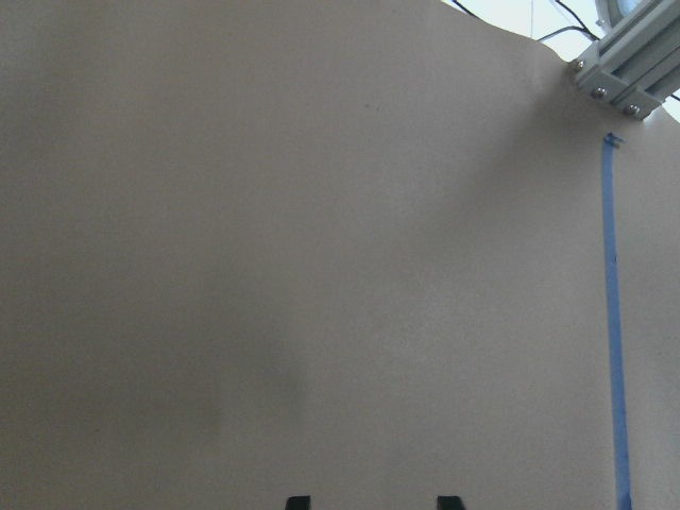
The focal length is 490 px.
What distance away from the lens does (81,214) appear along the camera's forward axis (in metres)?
0.227

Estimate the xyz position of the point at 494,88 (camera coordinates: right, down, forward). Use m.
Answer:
(0.112, -0.123, 0.360)

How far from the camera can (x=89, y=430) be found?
0.643 ft

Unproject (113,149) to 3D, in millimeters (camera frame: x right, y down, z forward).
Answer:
(-112, -54, 244)

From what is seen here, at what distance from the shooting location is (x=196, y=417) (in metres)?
0.211

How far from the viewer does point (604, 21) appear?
2.155ft

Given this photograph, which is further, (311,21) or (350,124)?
(311,21)

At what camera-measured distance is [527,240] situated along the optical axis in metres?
0.316

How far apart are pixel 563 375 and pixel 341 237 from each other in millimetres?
152

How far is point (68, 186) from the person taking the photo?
0.229 m

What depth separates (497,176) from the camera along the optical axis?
0.328 metres

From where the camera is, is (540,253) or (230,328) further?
(540,253)

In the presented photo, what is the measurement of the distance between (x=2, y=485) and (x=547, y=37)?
26.13 inches

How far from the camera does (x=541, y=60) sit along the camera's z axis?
1.282 ft

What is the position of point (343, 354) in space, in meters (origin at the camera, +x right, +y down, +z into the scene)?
(0.002, 0.048, 0.243)

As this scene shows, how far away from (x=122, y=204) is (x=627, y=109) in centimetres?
37.0

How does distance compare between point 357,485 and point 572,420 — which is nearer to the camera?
point 357,485

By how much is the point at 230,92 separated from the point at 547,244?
218 mm

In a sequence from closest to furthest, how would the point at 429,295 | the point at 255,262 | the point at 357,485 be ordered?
the point at 357,485
the point at 255,262
the point at 429,295

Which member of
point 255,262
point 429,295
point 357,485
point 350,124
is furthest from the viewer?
point 350,124

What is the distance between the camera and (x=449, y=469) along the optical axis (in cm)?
24.0

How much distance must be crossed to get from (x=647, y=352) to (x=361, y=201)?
20.9cm

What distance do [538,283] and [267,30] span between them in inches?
9.04
